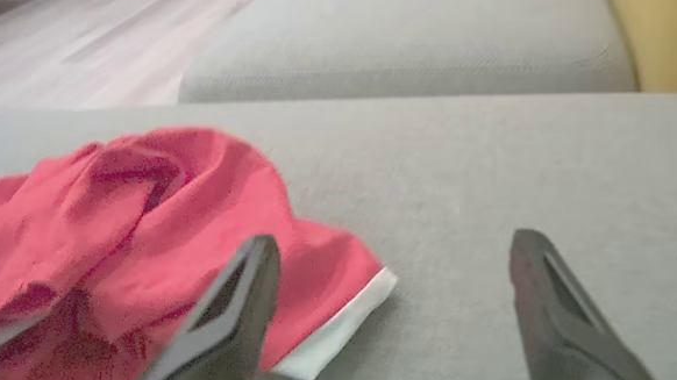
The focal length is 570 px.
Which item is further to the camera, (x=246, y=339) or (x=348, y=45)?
(x=348, y=45)

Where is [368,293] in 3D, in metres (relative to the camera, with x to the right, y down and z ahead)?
(0.014, 0.048, 0.261)

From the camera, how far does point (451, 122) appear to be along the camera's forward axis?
1.405 feet

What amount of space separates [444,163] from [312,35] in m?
0.401

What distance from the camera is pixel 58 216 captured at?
247 millimetres

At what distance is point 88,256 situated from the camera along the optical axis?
0.235 meters

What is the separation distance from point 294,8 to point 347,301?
0.620 meters

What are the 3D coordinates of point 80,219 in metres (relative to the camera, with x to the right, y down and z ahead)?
(-0.109, 0.013, 0.252)

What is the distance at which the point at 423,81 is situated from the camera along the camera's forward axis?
0.643m

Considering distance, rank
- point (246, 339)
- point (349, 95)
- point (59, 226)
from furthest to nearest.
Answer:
point (349, 95)
point (59, 226)
point (246, 339)

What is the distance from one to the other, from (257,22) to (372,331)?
2.008ft

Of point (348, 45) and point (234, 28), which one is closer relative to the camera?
point (348, 45)

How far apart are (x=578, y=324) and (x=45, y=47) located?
2408mm

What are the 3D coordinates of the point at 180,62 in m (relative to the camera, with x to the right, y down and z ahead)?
(-0.479, -0.391, 1.806)

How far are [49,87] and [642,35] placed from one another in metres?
1.685

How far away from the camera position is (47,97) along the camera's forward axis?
172.4cm

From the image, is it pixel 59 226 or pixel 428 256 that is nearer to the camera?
pixel 59 226

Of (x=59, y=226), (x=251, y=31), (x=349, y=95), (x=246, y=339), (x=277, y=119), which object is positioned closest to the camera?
(x=246, y=339)

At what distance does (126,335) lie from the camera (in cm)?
25.5

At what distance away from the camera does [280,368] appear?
233mm

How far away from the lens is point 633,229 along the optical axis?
292mm

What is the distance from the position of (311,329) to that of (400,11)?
567 millimetres

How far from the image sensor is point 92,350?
0.265 meters
